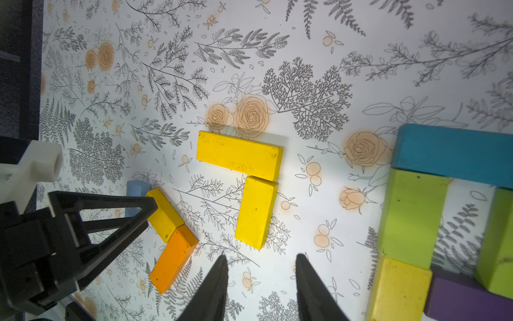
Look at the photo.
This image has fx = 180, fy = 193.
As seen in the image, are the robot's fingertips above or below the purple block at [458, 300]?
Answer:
above
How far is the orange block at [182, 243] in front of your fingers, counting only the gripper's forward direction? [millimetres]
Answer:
84 mm
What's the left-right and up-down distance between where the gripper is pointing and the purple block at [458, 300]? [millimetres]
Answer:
right: 129 mm, then down: 40 mm
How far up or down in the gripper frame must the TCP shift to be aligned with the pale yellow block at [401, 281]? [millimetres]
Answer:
down: 41 mm
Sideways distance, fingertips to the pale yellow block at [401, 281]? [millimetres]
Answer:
right: 101 mm
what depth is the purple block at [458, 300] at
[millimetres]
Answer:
117 mm
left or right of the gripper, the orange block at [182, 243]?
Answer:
left
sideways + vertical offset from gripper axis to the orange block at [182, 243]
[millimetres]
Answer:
left: 90 mm, then down: 85 mm
